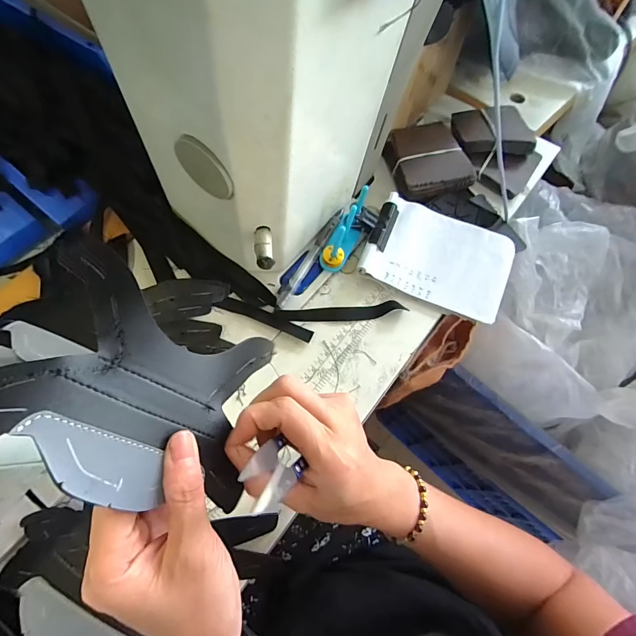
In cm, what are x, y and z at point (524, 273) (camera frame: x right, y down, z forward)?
(27.4, -5.9, 47.9)

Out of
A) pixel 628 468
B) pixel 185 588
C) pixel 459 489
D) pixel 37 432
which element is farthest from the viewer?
pixel 459 489

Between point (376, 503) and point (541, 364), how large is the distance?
354 mm

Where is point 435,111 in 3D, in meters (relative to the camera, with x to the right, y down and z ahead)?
(0.159, -0.279, 0.491)

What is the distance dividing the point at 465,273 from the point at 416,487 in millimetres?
217

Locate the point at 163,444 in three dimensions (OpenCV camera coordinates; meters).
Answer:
(-0.077, 0.063, 0.181)

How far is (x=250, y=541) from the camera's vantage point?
282 millimetres

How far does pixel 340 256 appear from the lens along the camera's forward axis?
0.376m

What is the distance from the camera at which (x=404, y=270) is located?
0.377 metres

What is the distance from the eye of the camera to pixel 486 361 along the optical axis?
20.68 inches

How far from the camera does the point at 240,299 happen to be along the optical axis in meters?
0.360

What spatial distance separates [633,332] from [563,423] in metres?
0.182

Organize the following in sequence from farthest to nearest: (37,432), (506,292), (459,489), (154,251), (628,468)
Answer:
(459,489) → (506,292) → (628,468) → (154,251) → (37,432)

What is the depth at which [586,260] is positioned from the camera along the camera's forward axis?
0.525 metres

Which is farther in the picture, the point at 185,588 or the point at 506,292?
the point at 506,292

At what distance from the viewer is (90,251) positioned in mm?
362

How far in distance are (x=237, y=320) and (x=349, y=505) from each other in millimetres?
206

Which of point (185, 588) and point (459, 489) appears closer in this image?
point (185, 588)

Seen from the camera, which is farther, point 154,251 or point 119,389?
point 154,251

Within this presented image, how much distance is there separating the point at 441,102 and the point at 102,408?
1.772ft

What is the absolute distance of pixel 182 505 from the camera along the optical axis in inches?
6.79

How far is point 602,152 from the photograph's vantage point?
710 mm
